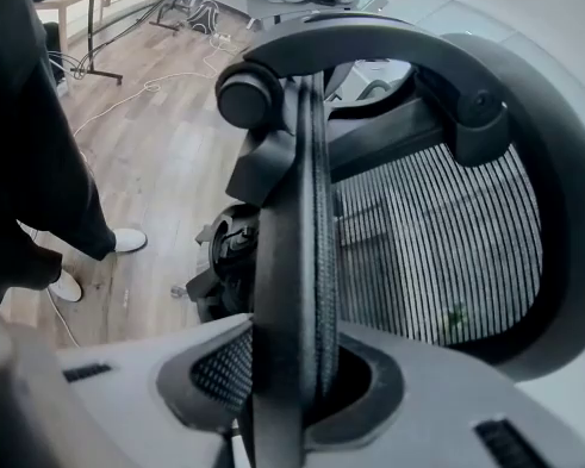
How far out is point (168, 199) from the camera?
3.078 feet

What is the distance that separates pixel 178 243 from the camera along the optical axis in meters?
0.916

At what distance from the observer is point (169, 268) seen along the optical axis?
2.810ft

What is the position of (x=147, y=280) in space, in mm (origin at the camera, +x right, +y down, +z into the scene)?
(-746, 243, 771)

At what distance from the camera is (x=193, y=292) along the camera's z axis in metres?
0.517

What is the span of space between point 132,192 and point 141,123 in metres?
0.547

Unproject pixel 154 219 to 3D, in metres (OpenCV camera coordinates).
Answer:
(-0.774, -0.075, 0.868)

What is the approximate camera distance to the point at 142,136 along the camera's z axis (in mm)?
899

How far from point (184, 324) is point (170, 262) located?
1.102 feet

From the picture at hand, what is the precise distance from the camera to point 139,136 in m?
0.889

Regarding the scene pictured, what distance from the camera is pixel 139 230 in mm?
809

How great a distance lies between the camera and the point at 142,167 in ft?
2.871

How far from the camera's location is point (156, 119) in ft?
3.195

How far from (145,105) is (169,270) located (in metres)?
1.228

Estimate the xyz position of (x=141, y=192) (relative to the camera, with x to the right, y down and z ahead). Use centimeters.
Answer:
(-87.4, -23.3, 84.9)
